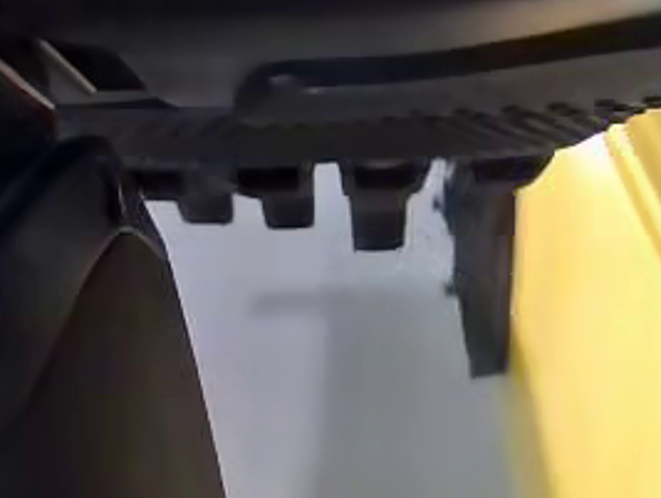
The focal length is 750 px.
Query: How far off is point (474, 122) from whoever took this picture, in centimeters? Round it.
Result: It's 8cm away.
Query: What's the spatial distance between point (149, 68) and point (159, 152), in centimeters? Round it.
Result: That's roughly 2cm.
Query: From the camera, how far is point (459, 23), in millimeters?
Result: 57mm.
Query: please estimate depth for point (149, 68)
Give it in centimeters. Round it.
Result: Close to 6cm.
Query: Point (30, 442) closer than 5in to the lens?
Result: yes
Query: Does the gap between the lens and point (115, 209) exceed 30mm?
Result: yes
